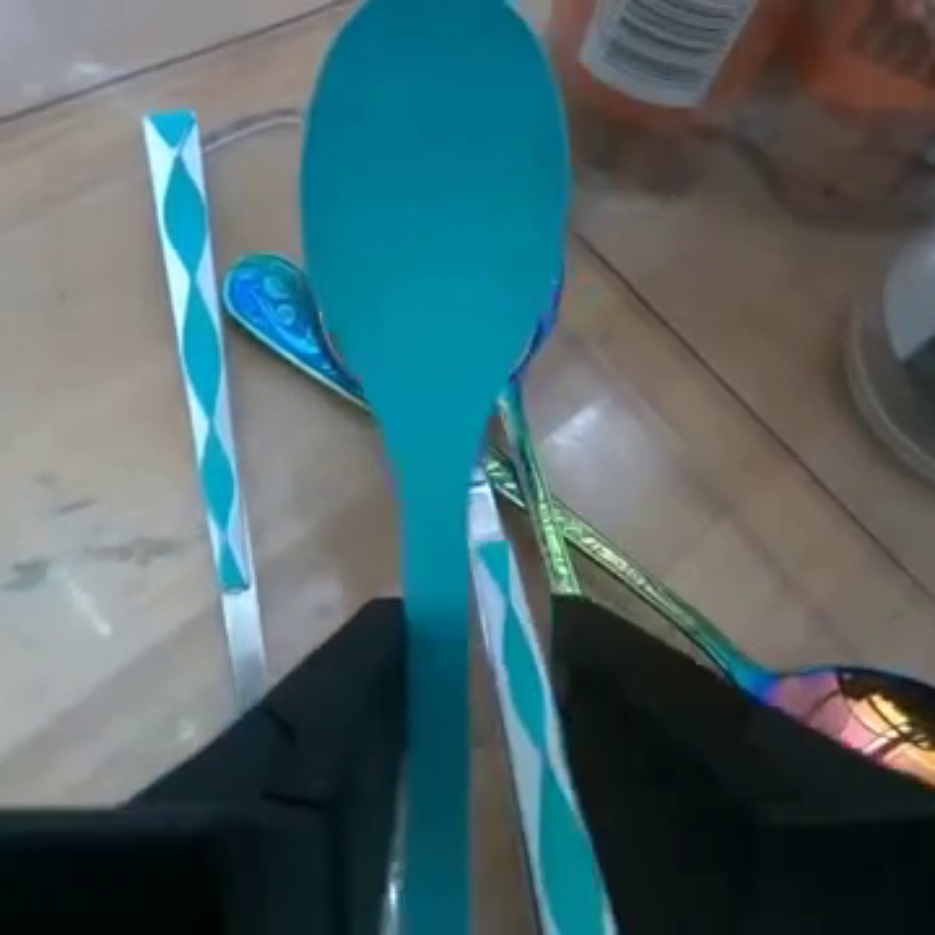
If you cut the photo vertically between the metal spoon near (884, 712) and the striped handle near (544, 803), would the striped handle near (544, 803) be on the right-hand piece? no
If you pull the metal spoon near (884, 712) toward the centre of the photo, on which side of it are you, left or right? left
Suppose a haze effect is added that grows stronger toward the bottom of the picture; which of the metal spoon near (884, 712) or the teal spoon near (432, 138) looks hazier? the metal spoon
